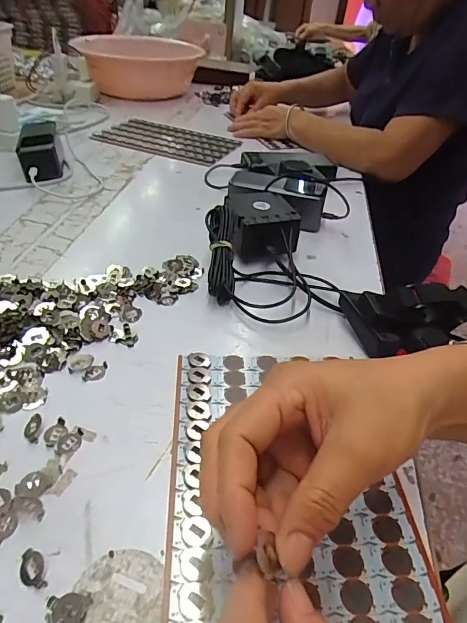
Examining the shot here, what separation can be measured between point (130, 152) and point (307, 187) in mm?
375

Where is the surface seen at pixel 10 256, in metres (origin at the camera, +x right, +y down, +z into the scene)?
(-0.253, -0.063, 0.486)

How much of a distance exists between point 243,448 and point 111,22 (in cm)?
188.6

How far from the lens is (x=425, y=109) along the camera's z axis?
26.67 inches

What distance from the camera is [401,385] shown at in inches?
8.41

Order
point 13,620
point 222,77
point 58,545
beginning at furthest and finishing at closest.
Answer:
point 222,77
point 58,545
point 13,620

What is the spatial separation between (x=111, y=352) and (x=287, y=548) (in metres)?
0.243

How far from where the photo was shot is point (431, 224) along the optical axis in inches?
34.89

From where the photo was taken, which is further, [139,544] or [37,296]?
[37,296]

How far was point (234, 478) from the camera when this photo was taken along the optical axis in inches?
7.31

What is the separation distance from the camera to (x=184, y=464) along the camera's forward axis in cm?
29.4

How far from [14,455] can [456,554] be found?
108.5cm

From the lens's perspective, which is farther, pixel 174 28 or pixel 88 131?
pixel 174 28

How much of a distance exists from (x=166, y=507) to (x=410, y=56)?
2.672 feet

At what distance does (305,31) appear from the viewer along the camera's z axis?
2.078 m

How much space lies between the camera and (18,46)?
1472 millimetres

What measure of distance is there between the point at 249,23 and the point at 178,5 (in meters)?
0.304

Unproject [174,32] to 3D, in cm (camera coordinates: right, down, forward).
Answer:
(-20.0, -94.2, 145.1)

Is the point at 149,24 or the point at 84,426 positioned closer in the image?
the point at 84,426

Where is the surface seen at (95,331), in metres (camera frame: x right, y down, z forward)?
(-0.125, 0.019, 0.389)

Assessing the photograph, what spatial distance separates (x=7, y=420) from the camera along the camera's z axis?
0.317 meters

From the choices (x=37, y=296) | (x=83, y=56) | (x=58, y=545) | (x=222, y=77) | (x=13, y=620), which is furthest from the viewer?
(x=222, y=77)

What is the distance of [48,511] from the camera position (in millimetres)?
268
